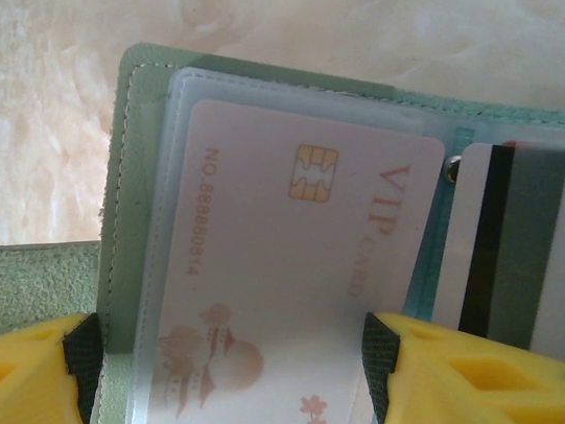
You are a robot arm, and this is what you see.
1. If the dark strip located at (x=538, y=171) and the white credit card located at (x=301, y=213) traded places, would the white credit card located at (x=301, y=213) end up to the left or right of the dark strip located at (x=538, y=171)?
right
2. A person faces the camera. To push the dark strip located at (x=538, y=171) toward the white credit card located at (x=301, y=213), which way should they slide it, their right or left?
right
